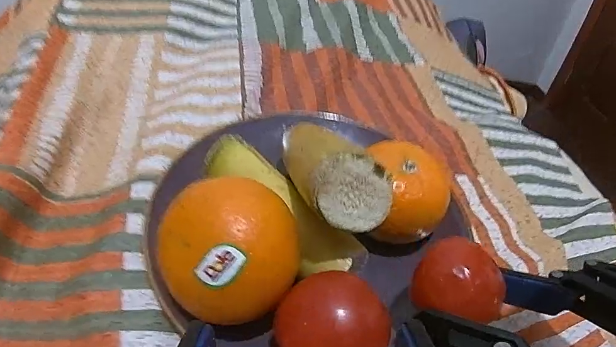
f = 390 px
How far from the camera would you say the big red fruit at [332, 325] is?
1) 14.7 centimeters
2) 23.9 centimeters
1) 14.7 centimeters

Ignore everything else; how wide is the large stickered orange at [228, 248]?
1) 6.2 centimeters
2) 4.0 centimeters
1) 6.2 centimeters

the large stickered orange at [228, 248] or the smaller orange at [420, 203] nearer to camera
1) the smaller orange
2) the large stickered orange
2) the large stickered orange

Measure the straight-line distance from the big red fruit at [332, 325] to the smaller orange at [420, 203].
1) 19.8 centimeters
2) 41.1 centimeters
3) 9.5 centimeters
3) 9.5 centimeters

